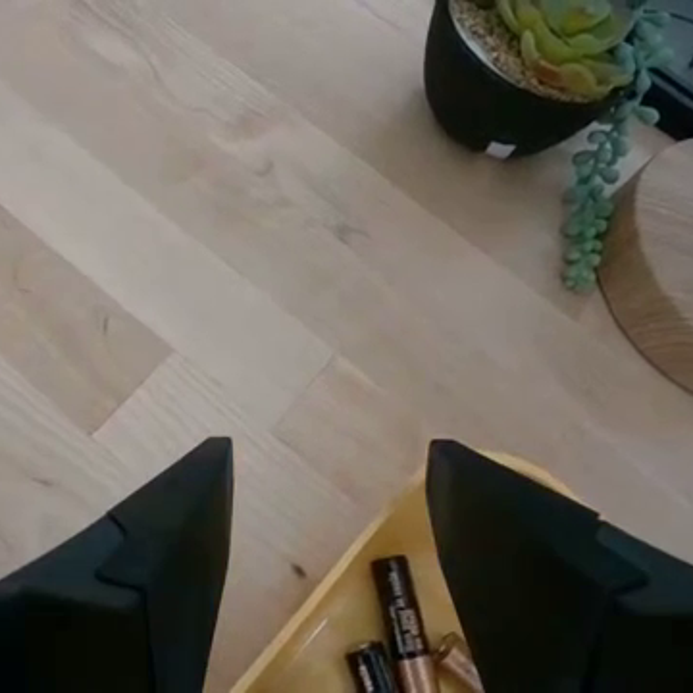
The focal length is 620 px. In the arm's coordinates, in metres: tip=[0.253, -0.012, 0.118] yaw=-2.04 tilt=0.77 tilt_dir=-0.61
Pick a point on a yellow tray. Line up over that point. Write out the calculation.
Yellow tray: pixel (299, 665)
Where the gripper would land: (255, 537)
Gap right in the image ≈ 0.015 m
Gap up in the image ≈ -0.043 m
Image right, in the arm's axes = (cos(yaw), sin(yaw)) = (cos(-2.04), sin(-2.04)) = (-0.452, -0.892)
Image up, in the arm's axes = (-sin(yaw), cos(yaw)) = (0.892, -0.452)
Move = gap right × image right + gap up × image up = 0.015 × (-0.452, -0.892) + (-0.043) × (0.892, -0.452) = (-0.045, 0.006) m
Goal = tip + move = (0.253, -0.012) + (-0.045, 0.006) = (0.208, -0.006) m
Distance to move = √((-0.045)² + 0.006²) = 0.045 m
Lined up already (within 0.02 m)? 0.045 ≥ 0.02, so no
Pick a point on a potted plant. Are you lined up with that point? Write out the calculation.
Potted plant: pixel (538, 64)
Where the gripper would land: (255, 537)
Gap right in the image ≈ 0.109 m
Gap up in the image ≈ 0.185 m
Image right, in the arm's axes = (cos(yaw), sin(yaw)) = (cos(-2.04), sin(-2.04)) = (-0.452, -0.892)
Image up, in the arm's axes = (-sin(yaw), cos(yaw)) = (0.892, -0.452)
Move = gap right × image right + gap up × image up = 0.109 × (-0.452, -0.892) + 0.185 × (0.892, -0.452) = (0.116, -0.181) m
Goal = tip + move = (0.253, -0.012) + (0.116, -0.181) = (0.369, -0.193) m
Distance to move = √(0.116² + (-0.181)²) = 0.215 m
Lined up (within 0.02 m)? 0.215 ≥ 0.02, so no
